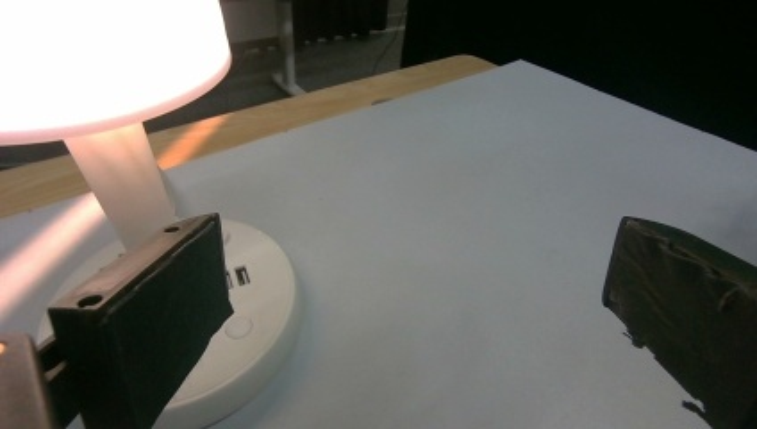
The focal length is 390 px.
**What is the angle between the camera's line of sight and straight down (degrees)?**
~48 degrees

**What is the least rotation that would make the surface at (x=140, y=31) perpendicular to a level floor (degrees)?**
~15 degrees

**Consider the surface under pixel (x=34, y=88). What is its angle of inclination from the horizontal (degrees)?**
~83 degrees

